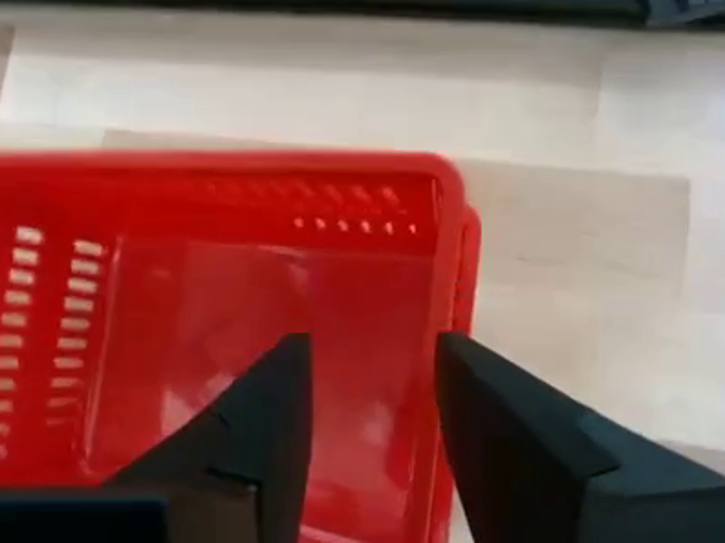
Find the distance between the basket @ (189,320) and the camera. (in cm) About 22.8 centimetres.
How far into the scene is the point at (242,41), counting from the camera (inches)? About 9.7 inches.
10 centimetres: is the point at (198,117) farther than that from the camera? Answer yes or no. Yes.
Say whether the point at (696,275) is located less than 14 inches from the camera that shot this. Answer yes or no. Yes.
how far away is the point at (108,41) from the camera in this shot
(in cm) About 25.5 centimetres.
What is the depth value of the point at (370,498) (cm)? About 20.4 centimetres.
